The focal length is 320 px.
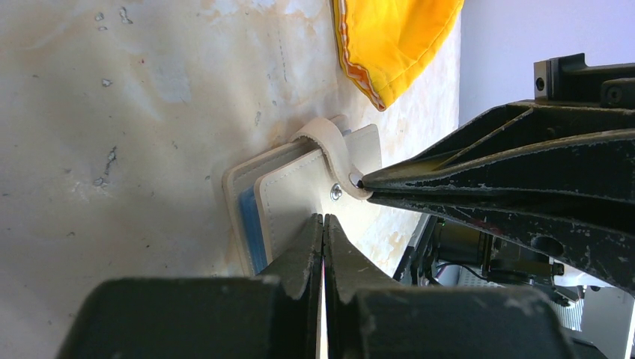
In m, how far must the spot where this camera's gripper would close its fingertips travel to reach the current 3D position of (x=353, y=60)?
0.100

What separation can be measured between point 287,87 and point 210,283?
129 millimetres

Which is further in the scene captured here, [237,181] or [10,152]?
[237,181]

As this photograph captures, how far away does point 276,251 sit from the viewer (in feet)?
0.419

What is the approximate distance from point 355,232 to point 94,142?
5.65 inches

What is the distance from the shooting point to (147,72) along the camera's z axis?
94 mm

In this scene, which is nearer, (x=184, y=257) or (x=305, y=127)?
(x=184, y=257)

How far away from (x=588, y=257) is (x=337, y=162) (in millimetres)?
100

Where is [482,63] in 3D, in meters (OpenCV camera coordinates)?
(0.305, -0.221, 0.613)

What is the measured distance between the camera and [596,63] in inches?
20.96

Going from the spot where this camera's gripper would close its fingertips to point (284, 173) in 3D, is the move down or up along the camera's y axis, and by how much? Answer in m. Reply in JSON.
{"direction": "up", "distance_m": 0.022}

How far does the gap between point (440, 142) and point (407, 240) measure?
234 mm

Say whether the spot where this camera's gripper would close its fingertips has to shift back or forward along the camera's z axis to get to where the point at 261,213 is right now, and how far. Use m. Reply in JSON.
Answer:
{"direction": "back", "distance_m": 0.028}

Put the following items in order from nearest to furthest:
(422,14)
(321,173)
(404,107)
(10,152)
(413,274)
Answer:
(10,152) → (321,173) → (422,14) → (404,107) → (413,274)

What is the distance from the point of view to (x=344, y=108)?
0.667 feet

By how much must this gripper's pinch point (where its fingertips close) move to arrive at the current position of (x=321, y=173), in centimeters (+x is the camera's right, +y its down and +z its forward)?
(-0.1, -2.2, 0.3)

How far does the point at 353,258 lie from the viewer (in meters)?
0.092

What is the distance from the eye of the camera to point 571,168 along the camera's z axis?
9.8 centimetres

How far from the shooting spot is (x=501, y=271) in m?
0.384

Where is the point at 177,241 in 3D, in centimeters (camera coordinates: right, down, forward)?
(-4.9, 2.1, 10.8)

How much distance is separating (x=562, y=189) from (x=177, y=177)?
0.124m

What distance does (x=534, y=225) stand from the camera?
0.112 meters

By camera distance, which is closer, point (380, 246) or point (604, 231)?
point (604, 231)

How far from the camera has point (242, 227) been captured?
0.428 ft

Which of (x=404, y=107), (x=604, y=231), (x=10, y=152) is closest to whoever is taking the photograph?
(x=10, y=152)

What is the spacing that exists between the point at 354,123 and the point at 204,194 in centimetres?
12.9

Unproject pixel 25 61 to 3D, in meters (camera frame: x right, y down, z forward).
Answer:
(-0.065, -0.026, 0.070)
